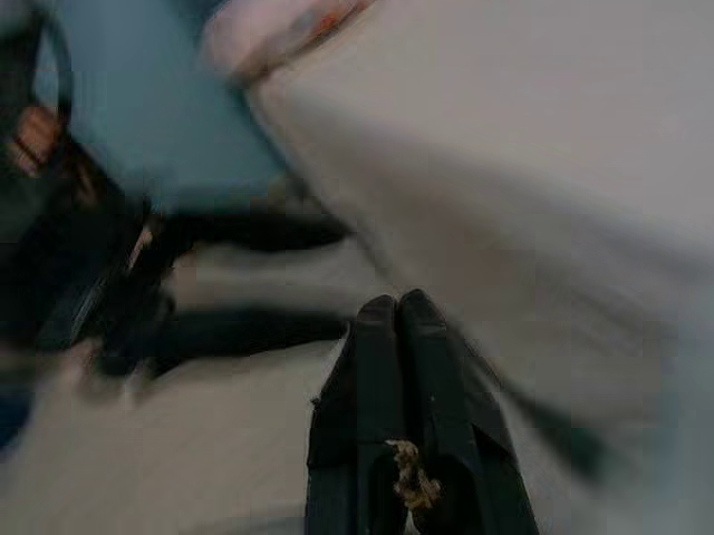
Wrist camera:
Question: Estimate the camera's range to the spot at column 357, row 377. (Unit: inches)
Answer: The depth is 2.8 inches.

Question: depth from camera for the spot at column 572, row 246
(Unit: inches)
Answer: Looks like 10.2 inches.

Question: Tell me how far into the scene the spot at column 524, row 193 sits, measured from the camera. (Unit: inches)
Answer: I'd say 11.4 inches.

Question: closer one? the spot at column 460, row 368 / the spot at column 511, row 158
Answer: The spot at column 460, row 368 is closer to the camera.

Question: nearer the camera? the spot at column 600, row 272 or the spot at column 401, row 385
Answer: The spot at column 401, row 385, I think.

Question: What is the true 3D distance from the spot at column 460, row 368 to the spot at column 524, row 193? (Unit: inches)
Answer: I'd say 9.5 inches.

